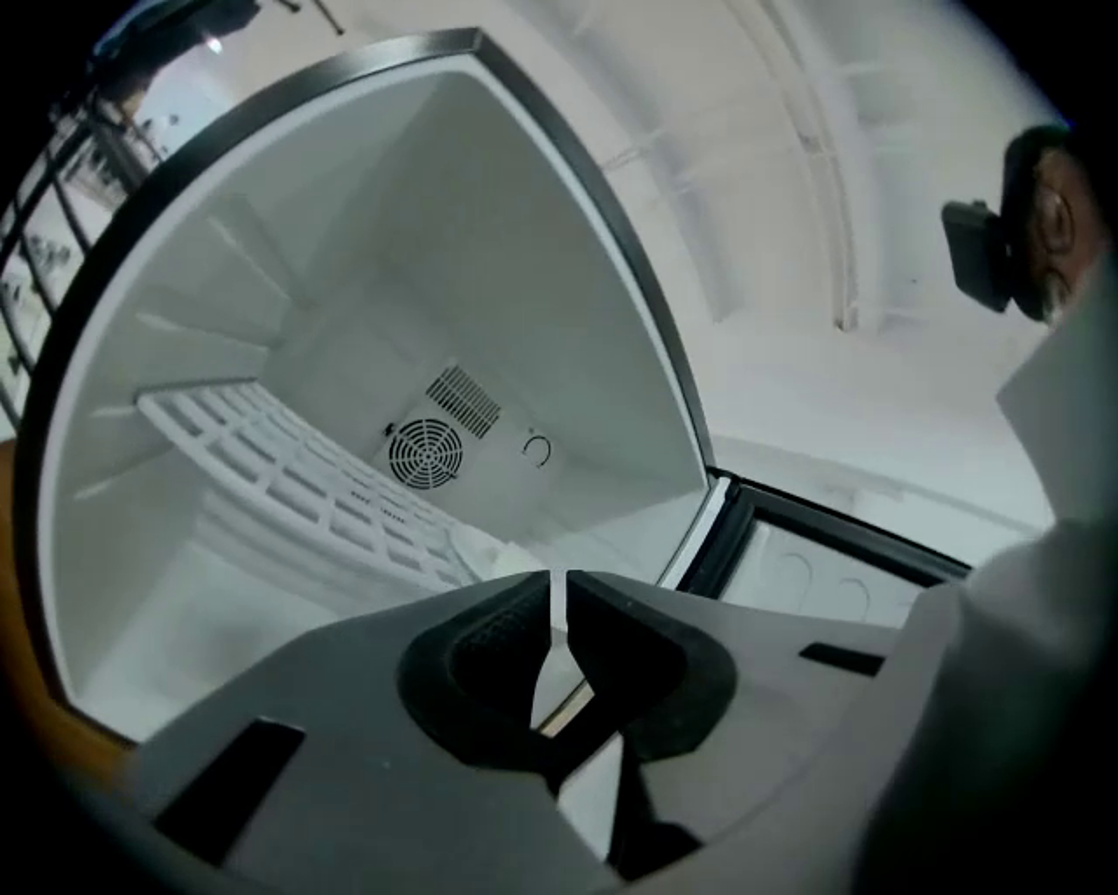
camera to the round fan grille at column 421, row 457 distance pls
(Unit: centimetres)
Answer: Approx. 26.6 cm
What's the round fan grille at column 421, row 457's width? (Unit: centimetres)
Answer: Approx. 8.0 cm
